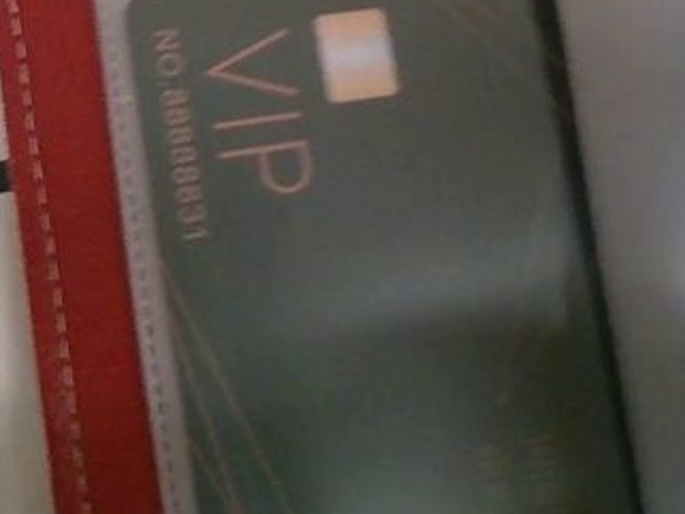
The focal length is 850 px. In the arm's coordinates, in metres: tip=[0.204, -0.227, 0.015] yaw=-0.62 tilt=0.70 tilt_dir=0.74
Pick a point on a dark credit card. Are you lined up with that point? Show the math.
Dark credit card: at (378, 338)
Going straight down, the gripper lands at: (386, 454)
Offset right in the picture: about -0.002 m
Offset up in the picture: about 0.012 m
Picture right, in the arm's axes = (cos(yaw), sin(yaw)) = (cos(-0.62), sin(-0.62)) = (0.814, -0.581)
Picture up, in the arm's axes = (-sin(yaw), cos(yaw)) = (0.581, 0.814)
Move = offset right * picture right + offset up * picture up = -0.002 * (0.814, -0.581) + 0.012 * (0.581, 0.814) = (0.005, 0.011) m
New position = tip + move = (0.204, -0.227) + (0.005, 0.011) = (0.209, -0.216) m
Distance to move = sqrt(0.005^2 + 0.011^2) = 0.012 m
Lined up (within 0.02 m)? 0.012 < 0.02, so yes
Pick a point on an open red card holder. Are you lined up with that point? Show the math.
Open red card holder: at (39, 314)
Going straight down, the gripper lands at: (386, 454)
Offset right in the picture: about -0.039 m
Offset up in the picture: about 0.015 m
Picture right, in the arm's axes = (cos(yaw), sin(yaw)) = (cos(-0.62), sin(-0.62)) = (0.814, -0.581)
Picture up, in the arm's axes = (-sin(yaw), cos(yaw)) = (0.581, 0.814)
Move = offset right * picture right + offset up * picture up = -0.039 * (0.814, -0.581) + 0.015 * (0.581, 0.814) = (-0.023, 0.035) m
New position = tip + move = (0.204, -0.227) + (-0.023, 0.035) = (0.181, -0.192) m
Distance to move = sqrt((-0.023)^2 + 0.035^2) = 0.042 m
Lined up (within 0.02 m)? 0.042 >= 0.02, so no
